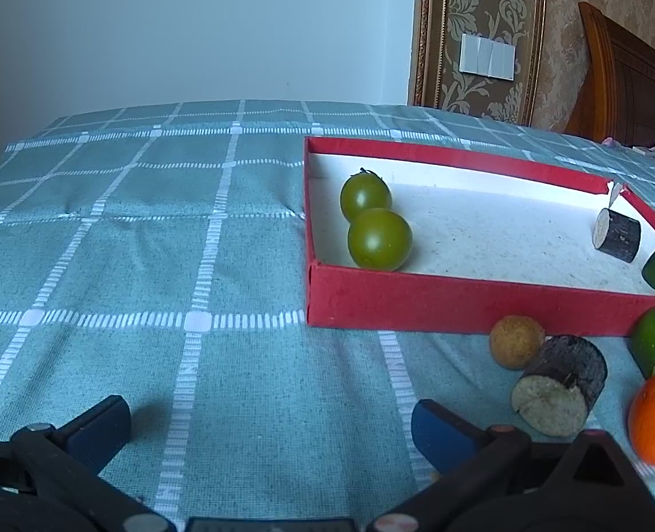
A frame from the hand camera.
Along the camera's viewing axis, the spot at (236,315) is 196 millimeters out.
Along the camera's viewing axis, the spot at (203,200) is 294 millimeters out.
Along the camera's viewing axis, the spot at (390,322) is 191 millimeters out.
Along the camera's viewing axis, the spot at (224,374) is 165 millimeters out.
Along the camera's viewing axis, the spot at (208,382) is 161 millimeters out.
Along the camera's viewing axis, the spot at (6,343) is 159 millimeters out.
